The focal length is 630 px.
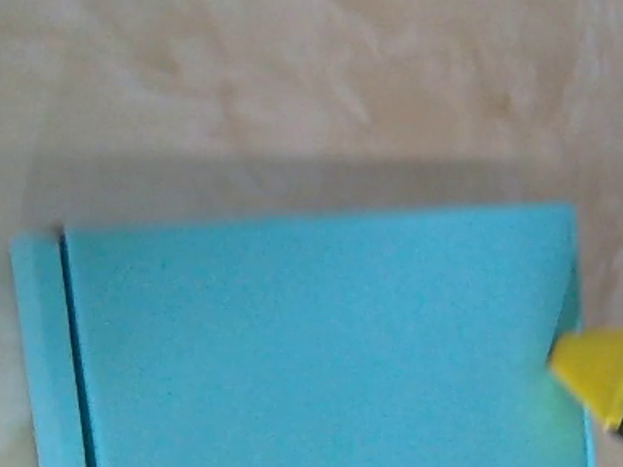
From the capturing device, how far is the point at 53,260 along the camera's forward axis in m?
0.144

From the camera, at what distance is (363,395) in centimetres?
18.1

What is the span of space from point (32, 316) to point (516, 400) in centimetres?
16.2

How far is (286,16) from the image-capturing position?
0.208 m

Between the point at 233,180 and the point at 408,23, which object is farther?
the point at 408,23

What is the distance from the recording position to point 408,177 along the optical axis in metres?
0.234

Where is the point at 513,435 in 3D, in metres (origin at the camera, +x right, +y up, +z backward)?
(0.073, -0.073, -0.219)

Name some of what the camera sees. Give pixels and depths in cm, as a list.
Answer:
- blue paper box (334,421): 17.4 cm

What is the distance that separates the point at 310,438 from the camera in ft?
0.555

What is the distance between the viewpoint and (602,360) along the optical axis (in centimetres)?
21.3

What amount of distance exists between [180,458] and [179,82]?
0.334 ft

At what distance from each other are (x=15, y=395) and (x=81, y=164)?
0.059 metres

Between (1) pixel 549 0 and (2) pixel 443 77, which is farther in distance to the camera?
(1) pixel 549 0

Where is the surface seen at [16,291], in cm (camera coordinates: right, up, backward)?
(-6.9, -1.4, -15.3)

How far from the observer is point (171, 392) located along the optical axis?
14.8 cm

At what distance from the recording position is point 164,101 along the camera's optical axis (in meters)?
0.180

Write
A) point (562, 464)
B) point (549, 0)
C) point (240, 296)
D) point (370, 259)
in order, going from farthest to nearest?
point (549, 0) → point (562, 464) → point (370, 259) → point (240, 296)

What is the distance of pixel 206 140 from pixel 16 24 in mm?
53
